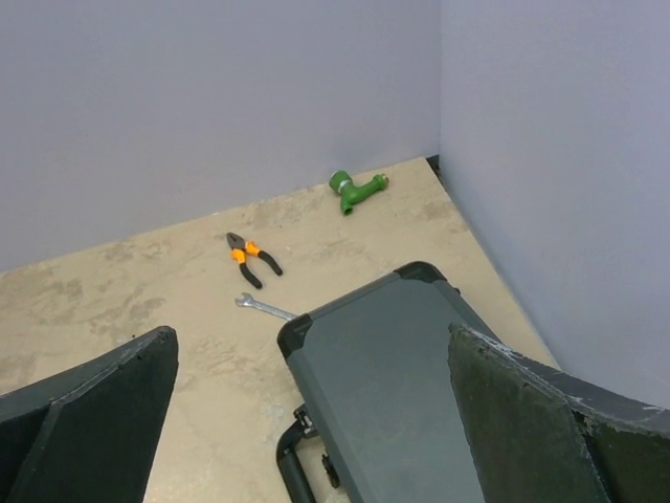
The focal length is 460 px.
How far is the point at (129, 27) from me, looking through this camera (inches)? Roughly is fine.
24 inches or so.
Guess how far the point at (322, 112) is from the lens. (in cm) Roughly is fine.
Somewhere near 76 centimetres.
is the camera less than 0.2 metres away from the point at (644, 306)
No
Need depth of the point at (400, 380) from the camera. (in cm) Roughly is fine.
Its depth is about 47 centimetres.
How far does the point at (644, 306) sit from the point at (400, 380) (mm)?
The distance is about 233 millimetres.
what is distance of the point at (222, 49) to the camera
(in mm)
That's 653 millimetres.
